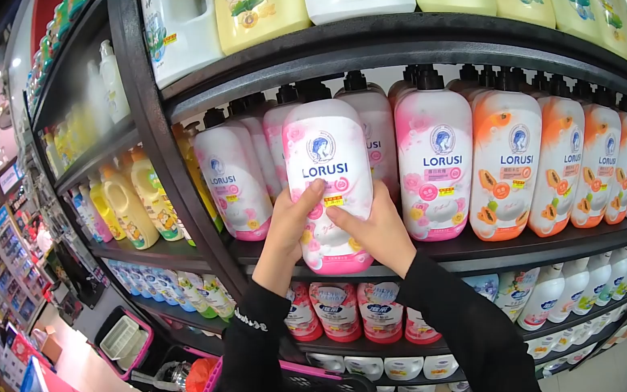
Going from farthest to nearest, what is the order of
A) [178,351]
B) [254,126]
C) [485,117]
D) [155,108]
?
[178,351], [254,126], [155,108], [485,117]

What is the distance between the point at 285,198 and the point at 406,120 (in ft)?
0.596

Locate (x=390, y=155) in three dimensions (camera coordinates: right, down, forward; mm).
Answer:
(121, -66, 378)

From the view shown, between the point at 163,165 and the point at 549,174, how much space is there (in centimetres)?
56.7

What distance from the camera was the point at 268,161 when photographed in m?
0.446

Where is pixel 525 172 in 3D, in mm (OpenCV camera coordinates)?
(272, -36, 233)

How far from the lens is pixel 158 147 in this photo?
1.043 feet

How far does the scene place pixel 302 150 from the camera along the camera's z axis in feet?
0.957

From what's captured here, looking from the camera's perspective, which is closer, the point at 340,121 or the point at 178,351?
the point at 340,121

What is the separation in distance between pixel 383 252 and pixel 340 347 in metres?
0.504

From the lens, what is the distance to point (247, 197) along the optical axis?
0.402 metres

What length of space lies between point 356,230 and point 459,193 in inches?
6.10

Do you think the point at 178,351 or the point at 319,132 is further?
the point at 178,351

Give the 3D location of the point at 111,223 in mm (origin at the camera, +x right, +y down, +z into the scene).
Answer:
(-646, 74, 589)

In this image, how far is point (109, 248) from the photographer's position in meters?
0.667

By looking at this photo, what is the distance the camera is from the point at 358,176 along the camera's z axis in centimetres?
28.4

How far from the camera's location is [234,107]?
1.397ft

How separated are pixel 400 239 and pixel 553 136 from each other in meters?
0.260

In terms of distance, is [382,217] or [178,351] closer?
[382,217]

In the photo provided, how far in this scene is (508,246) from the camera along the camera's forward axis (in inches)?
11.54

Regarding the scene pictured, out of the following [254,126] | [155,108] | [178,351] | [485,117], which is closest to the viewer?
[485,117]

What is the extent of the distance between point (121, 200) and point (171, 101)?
348 mm

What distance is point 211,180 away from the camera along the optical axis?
39.6cm
